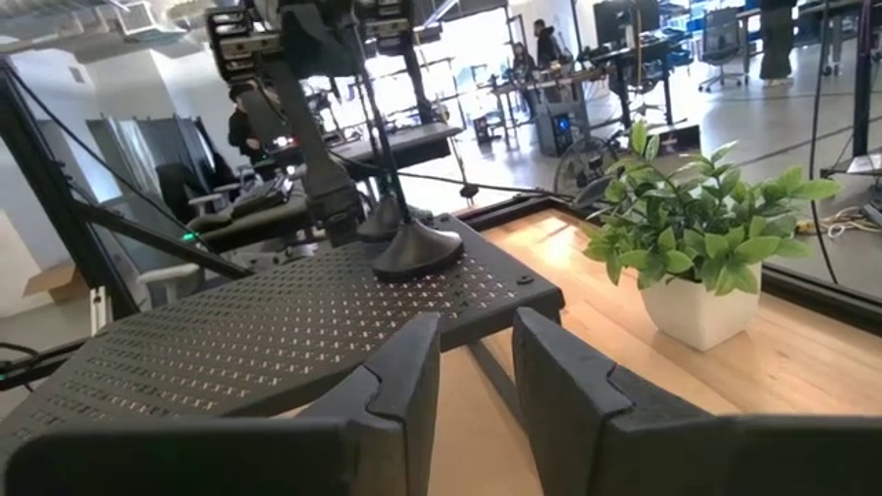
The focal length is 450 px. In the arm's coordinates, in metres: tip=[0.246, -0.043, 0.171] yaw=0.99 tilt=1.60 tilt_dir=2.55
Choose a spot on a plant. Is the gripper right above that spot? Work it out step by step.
Plant: pixel (696, 226)
Where the gripper would land: (521, 483)
Gap right in the picture ≈ 0.164 m
Gap up in the picture ≈ 0.215 m
Picture right, in the arm's axes = (cos(yaw), sin(yaw)) = (cos(0.99), sin(0.99)) = (0.549, 0.836)
Picture up, in the arm's axes = (-sin(yaw), cos(yaw)) = (-0.836, 0.549)
Move = gap right × picture right + gap up × picture up = 0.164 × (0.549, 0.836) + 0.215 × (-0.836, 0.549) = (-0.090, 0.255) m
Goal = tip + move = (0.246, -0.043) + (-0.090, 0.255) = (0.156, 0.212) m
Length of the move = √((-0.090)² + 0.255²) = 0.270 m
Lined up (within 0.02 m)? 0.270 ≥ 0.02, so no
